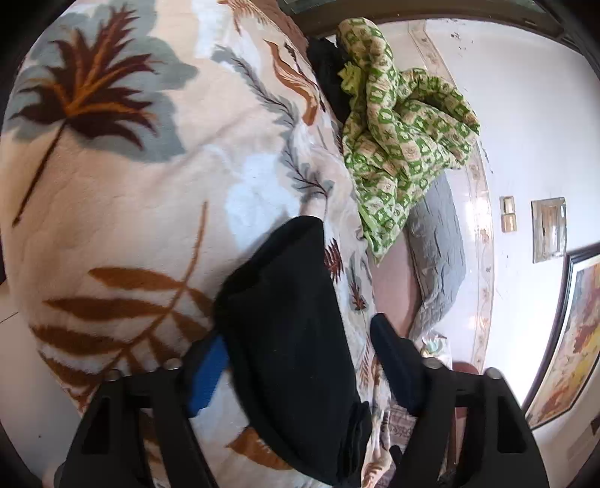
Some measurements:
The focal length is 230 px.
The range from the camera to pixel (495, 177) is 75.9cm.
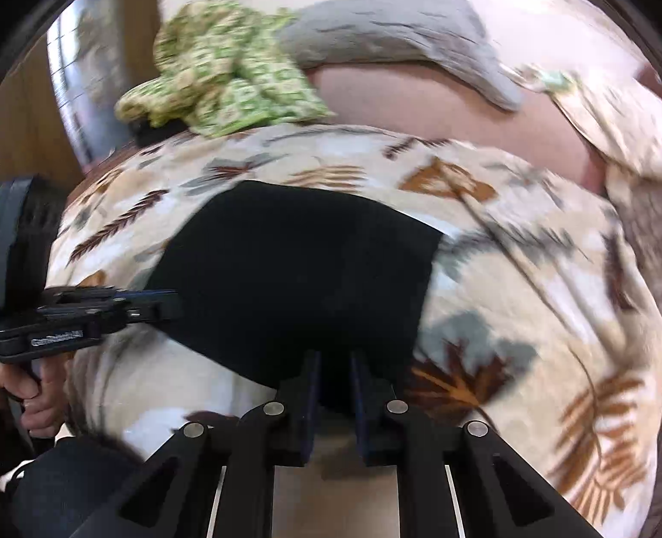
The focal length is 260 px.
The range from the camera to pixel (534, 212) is 27.2cm.
